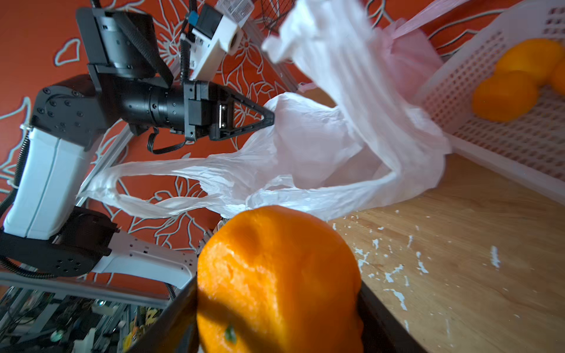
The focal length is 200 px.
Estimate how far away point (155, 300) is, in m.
0.74
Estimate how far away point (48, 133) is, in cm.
25.5
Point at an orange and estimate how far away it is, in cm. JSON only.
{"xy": [279, 277], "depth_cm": 6.4}
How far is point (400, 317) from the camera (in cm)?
31.3
